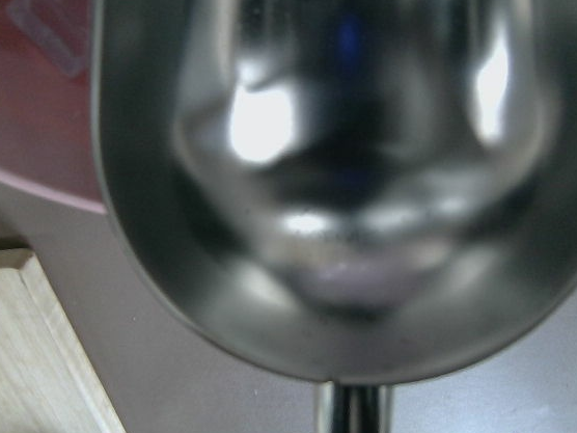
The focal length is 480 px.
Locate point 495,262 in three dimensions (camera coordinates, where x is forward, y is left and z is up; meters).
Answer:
(0.100, -0.043, -0.010)

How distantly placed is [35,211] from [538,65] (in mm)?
219

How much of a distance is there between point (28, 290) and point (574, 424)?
363mm

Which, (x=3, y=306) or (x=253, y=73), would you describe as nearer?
(x=253, y=73)

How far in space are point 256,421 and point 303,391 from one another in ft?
0.14

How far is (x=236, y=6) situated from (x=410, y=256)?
62 mm

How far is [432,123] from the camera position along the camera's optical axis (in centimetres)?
10.2

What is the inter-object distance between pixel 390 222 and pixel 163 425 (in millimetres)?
285

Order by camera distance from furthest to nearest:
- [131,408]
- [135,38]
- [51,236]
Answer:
[131,408] > [51,236] > [135,38]

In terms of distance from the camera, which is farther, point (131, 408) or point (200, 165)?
point (131, 408)

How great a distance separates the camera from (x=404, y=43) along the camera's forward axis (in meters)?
0.10

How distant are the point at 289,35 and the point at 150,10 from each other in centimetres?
2.8

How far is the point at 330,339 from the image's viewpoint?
0.312 ft

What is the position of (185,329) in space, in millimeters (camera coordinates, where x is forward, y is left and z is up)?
(277, 59, -64)

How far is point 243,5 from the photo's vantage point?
3.81 inches

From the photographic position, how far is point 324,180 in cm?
10.1

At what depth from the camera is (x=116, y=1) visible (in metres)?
0.08

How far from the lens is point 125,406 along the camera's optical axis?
314 millimetres

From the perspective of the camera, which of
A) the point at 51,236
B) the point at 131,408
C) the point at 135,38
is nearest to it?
the point at 135,38

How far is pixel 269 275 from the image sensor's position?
0.10 metres

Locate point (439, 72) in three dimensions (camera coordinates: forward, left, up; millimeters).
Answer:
(102, -33, 31)

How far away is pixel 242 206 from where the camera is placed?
0.10 m
